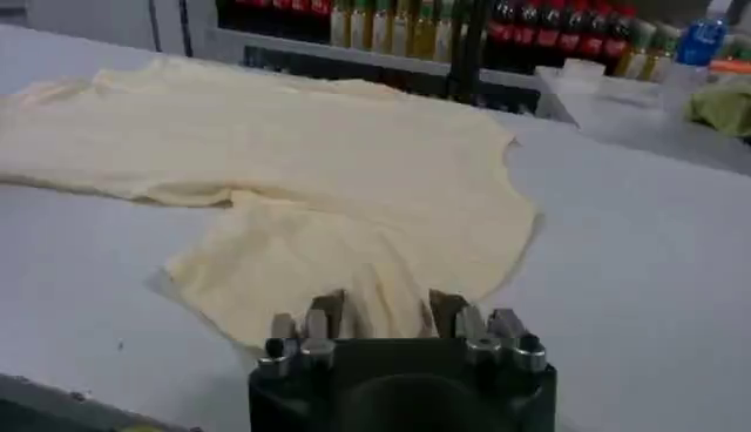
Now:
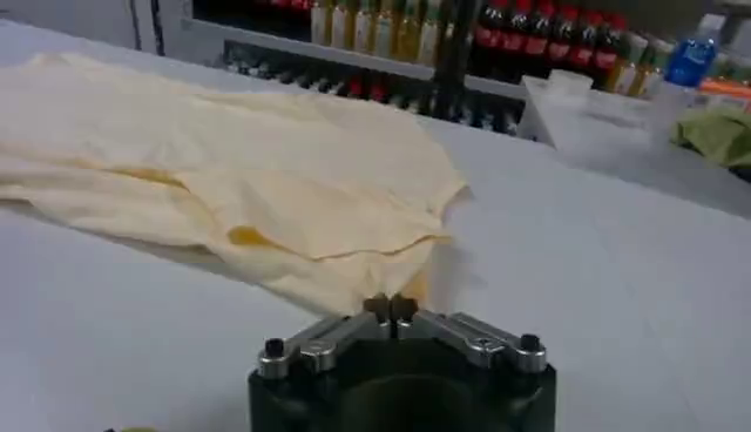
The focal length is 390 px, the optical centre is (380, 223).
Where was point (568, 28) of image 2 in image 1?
[578, 19]
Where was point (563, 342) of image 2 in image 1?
[613, 270]
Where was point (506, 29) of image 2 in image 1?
[518, 23]
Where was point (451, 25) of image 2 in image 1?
[465, 22]
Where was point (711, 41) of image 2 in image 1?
[720, 22]
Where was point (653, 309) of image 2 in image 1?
[684, 248]
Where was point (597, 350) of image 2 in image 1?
[642, 276]
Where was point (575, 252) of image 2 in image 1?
[612, 208]
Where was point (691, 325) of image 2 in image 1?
[718, 259]
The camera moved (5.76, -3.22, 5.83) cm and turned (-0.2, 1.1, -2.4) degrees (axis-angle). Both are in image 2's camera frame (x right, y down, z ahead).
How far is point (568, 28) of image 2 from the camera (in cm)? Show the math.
Same point in image 1: (578, 19)
Lens distortion: small
With the camera's turn undone = (578, 19) rotated by (0.2, -1.1, 2.4) degrees = (577, 28)
Shift in x = 577 - 568 = 9 px, too small to triangulate
Depth: about 115.4 cm
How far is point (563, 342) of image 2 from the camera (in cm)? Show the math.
Same point in image 1: (613, 270)
Lens distortion: small
With the camera's turn undone = (613, 270) rotated by (0.2, -1.1, 2.4) degrees = (601, 278)
Shift in y = 278 - 342 = -64 px
Pixels from centre = 278 - 223 = 55 px
Depth = (focal length * move down - pixels from centre * move ahead) / shift = (390 * (-3.22) - 55 * 5.83) / (-64) = (-1255.8 - 320.65) / (-64) = -1576.45 / (-64) = 24.6 cm
